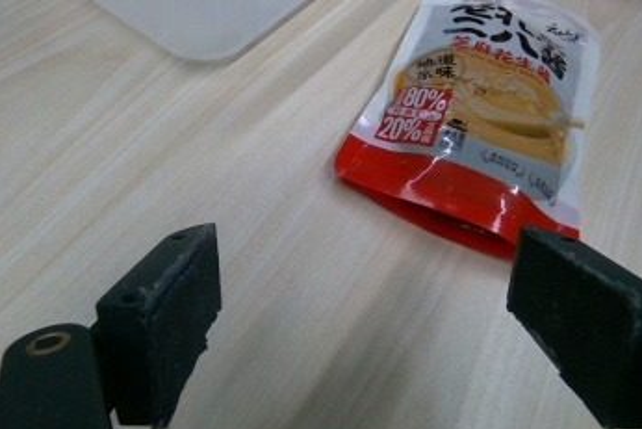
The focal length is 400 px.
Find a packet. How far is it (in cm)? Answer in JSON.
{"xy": [459, 153], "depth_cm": 14.6}
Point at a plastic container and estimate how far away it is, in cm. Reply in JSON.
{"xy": [206, 30], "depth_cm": 17.8}
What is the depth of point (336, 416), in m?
0.119
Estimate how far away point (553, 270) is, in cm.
8.2
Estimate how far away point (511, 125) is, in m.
0.155
